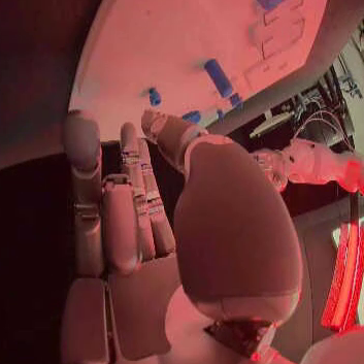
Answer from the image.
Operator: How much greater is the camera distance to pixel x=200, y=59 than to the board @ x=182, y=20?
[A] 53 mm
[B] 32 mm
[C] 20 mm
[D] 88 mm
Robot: [A] 53 mm
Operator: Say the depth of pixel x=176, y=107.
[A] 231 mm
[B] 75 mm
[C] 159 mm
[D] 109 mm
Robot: [A] 231 mm
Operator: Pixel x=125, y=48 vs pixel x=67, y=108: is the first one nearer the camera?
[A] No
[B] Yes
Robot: [B] Yes
